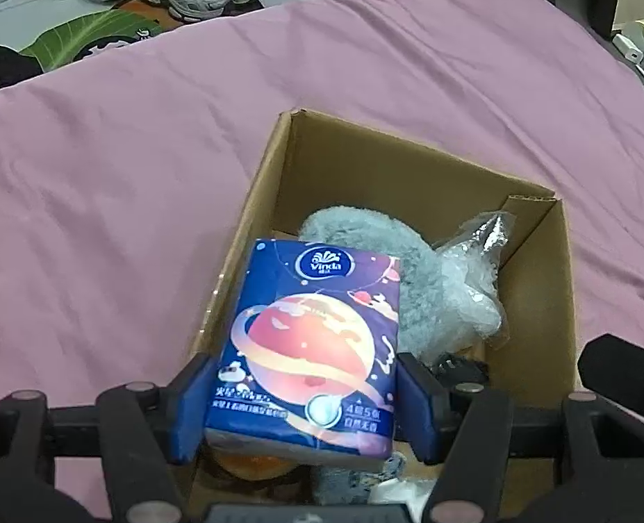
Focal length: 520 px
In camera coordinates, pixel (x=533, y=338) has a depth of 233 millimeters.
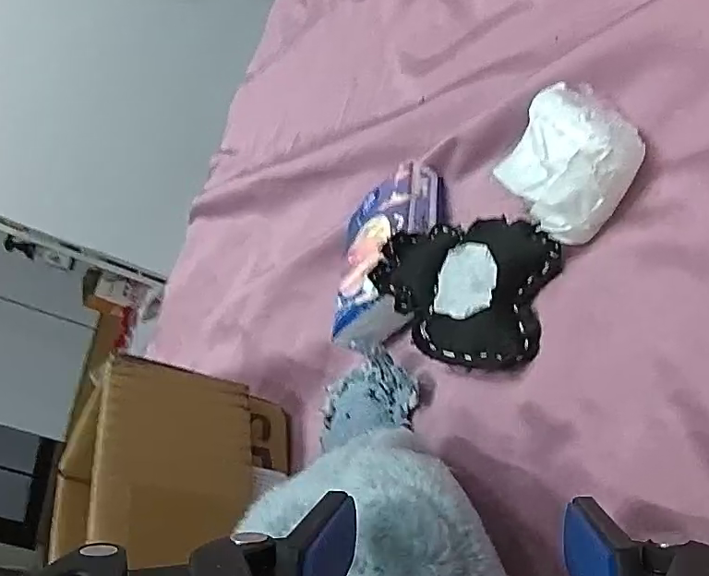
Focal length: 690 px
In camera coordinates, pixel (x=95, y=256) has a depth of 1561 millimeters.
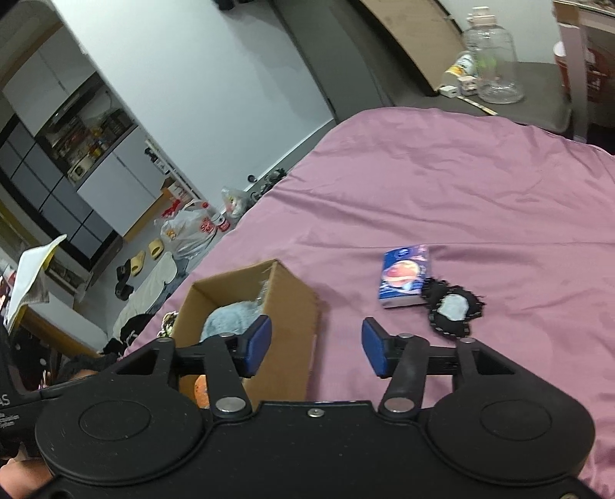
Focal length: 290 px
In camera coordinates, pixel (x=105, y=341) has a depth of 1400 millimeters.
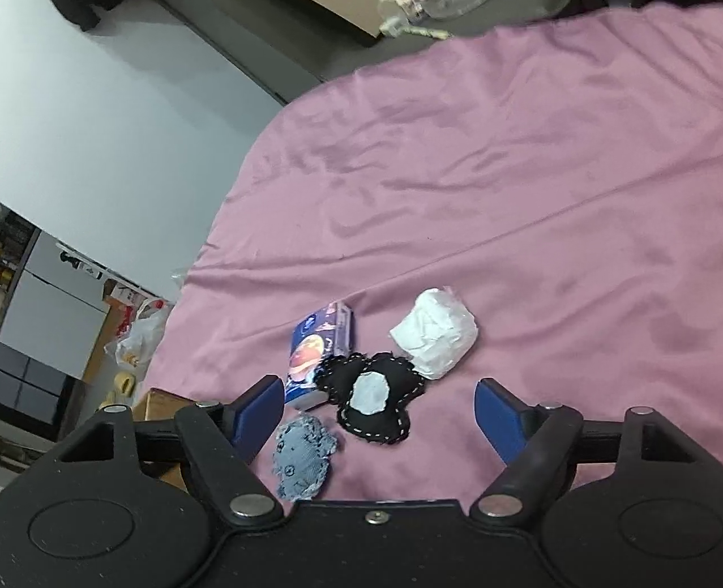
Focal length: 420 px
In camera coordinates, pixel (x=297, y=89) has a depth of 1464 millimeters.
